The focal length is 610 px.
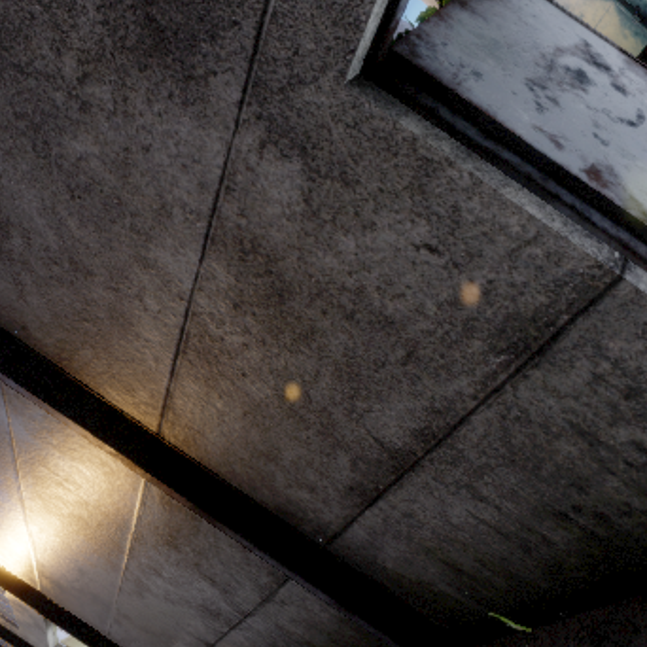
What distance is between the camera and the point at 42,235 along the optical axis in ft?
10.5

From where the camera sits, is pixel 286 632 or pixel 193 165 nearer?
pixel 193 165

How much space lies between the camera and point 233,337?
2.94 meters

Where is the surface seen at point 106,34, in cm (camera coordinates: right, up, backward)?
(-73, 98, -218)

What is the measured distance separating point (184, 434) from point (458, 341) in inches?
87.6

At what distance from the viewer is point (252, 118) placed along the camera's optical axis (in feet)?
6.85

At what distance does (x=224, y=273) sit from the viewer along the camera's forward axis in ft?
8.78

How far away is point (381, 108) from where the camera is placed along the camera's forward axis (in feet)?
6.02

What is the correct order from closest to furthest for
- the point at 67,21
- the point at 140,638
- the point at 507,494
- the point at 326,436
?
the point at 67,21 < the point at 507,494 < the point at 326,436 < the point at 140,638

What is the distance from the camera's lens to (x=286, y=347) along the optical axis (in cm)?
279

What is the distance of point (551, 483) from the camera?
2.48 metres

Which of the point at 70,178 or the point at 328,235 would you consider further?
the point at 70,178

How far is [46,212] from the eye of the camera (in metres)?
3.05

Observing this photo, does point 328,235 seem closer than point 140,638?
Yes

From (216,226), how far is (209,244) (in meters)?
0.13

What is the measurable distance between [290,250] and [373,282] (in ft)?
1.18

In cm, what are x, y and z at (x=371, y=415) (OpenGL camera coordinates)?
(23, -43, -279)

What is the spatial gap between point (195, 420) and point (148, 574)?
3.57 m

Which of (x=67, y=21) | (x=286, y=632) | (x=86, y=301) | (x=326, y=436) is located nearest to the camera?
(x=67, y=21)

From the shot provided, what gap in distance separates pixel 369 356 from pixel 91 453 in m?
3.20

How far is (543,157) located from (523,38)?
715mm

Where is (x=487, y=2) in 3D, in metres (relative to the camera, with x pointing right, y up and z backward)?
(0.65, 1.25, -2.38)

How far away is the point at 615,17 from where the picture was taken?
37.3ft
